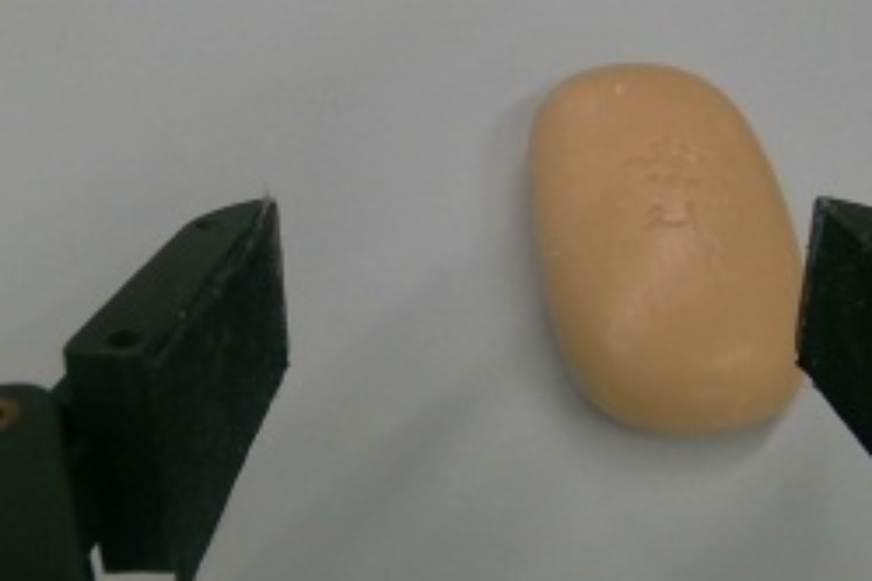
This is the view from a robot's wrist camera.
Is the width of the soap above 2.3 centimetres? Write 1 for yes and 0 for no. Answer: 1
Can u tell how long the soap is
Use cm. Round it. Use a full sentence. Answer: Based on the photo, the length of the soap is estimated at 9 centimetres.
